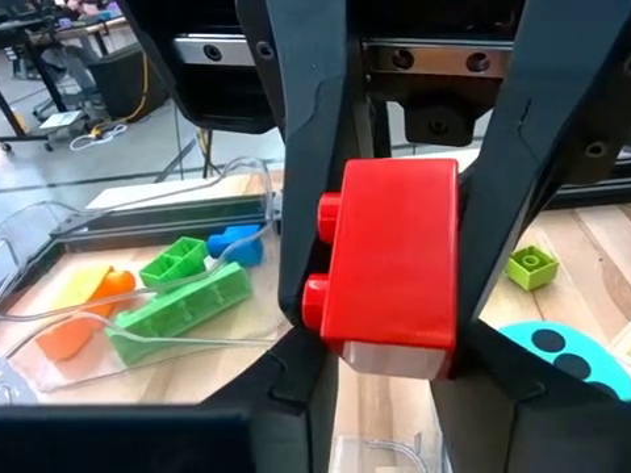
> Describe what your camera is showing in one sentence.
A black gripper holds a red toy brick above a wooden surface, with a clear container, green, blue and orange pieces, and a teal item with black dots around it.
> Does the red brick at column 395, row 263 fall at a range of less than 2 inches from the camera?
no
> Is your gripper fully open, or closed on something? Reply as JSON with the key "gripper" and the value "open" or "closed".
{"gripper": "closed"}
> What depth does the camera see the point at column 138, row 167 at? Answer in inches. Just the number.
133.2
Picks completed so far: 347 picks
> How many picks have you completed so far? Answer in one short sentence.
I have completed 347 picks so far.
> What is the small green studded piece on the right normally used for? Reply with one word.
Building
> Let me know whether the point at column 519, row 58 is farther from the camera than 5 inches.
no
